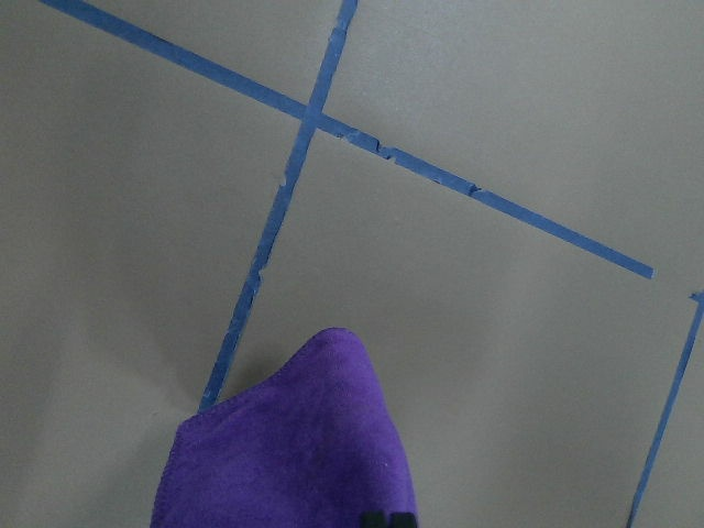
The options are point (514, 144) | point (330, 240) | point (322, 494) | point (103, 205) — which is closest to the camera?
point (322, 494)

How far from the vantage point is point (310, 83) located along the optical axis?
324 millimetres

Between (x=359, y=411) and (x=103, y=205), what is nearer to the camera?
(x=359, y=411)

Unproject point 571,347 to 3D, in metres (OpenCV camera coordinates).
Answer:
(0.179, 0.066, 0.419)

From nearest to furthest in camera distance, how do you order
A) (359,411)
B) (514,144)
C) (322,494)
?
1. (322,494)
2. (359,411)
3. (514,144)

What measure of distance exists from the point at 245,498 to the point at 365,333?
0.17 meters

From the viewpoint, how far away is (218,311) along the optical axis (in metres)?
0.32

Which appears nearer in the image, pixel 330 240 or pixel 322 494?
pixel 322 494

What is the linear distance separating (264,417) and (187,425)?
0.06m

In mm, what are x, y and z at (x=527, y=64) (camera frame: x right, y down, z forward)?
(129, -150, 377)

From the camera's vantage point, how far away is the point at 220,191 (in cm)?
31.2

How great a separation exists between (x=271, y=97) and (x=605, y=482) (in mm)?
422

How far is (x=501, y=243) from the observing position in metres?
0.39

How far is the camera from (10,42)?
26.8 cm

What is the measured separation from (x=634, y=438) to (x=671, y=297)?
130mm

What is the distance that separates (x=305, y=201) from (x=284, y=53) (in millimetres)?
92

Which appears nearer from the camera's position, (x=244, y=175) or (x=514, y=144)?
(x=244, y=175)

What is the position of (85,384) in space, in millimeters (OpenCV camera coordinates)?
(-155, 68, 297)

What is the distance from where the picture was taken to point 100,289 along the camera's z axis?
11.61 inches

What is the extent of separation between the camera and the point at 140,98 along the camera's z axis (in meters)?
0.29

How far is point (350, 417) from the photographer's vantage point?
0.21m

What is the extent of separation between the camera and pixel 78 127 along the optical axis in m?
0.28

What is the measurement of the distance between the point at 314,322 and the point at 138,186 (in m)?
0.14
